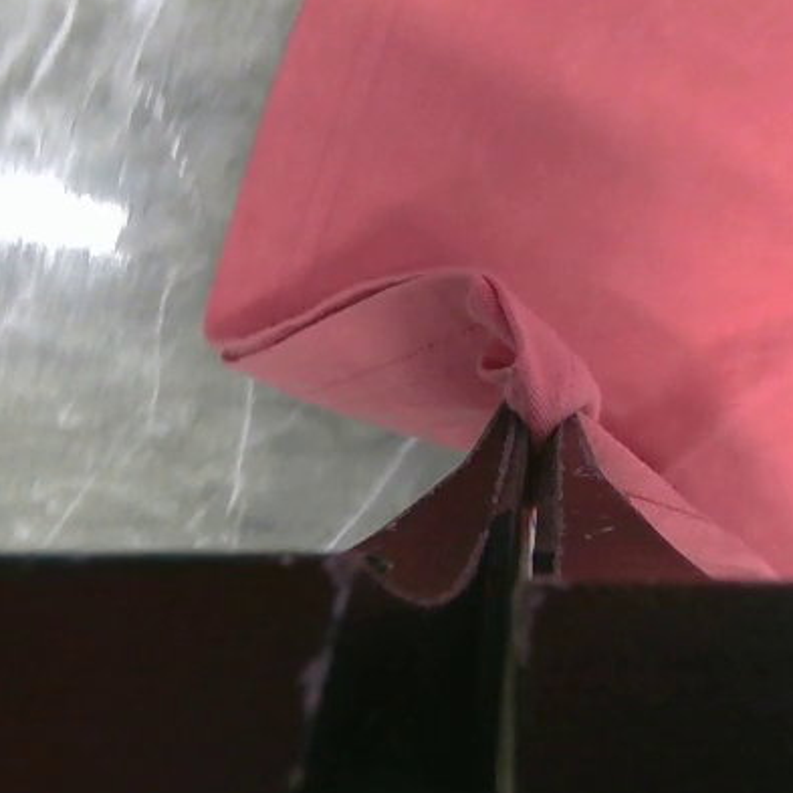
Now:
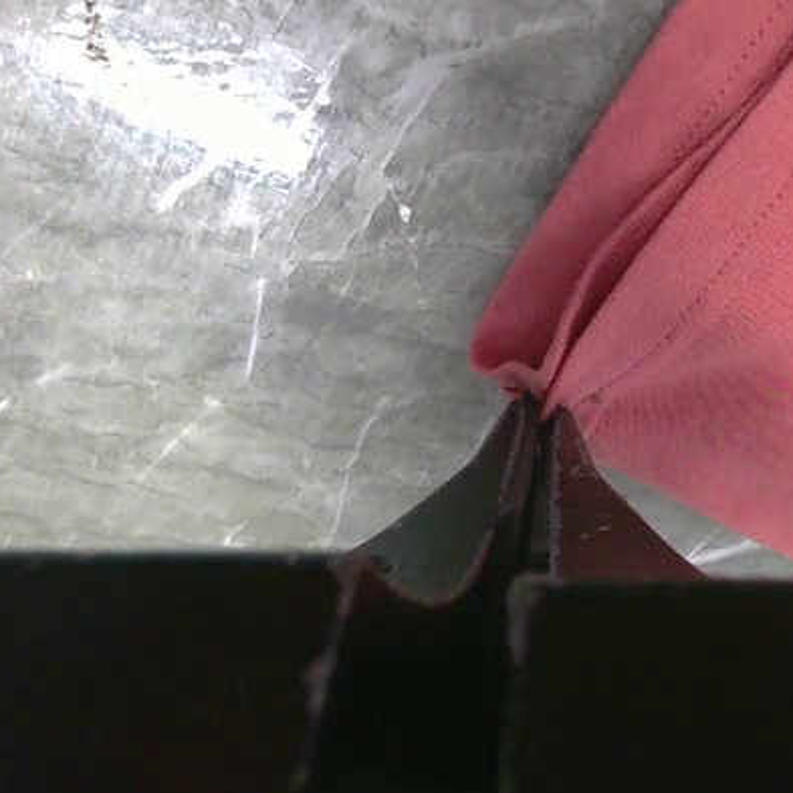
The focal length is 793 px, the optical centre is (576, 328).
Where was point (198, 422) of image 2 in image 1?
[17, 310]
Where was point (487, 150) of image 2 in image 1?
[213, 50]
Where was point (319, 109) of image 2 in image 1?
[71, 30]
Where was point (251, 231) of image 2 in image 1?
[33, 135]
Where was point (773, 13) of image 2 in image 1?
out of view
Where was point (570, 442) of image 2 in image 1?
on the gripper
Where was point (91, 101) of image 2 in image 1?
out of view
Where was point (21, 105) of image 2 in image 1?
out of view
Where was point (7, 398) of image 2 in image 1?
out of view
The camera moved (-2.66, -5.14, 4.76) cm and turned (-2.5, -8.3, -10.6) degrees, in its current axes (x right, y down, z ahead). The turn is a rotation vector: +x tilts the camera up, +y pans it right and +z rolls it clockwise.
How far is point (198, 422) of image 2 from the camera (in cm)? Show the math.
In image 1: (17, 310)
Lens distortion: too large to triangulate
Depth by eye: about 14.8 cm
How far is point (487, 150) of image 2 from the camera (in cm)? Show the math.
In image 1: (213, 50)
Lens distortion: small
Without the rotation = (213, 50) rotated by (2.5, 8.3, 10.6) degrees = (396, -25)
Disparity in y = -25 - 150 = -175 px
Pixels from centre = -25 - 328 = -353 px
Depth = (focal length * move down - pixels from centre * move ahead) / disparity = (793 * (-5.14) - (-353) * 4.76) / (-175) = (-4076.02 - (-1680.28)) / (-175) = -2395.74 / (-175) = 13.7 cm
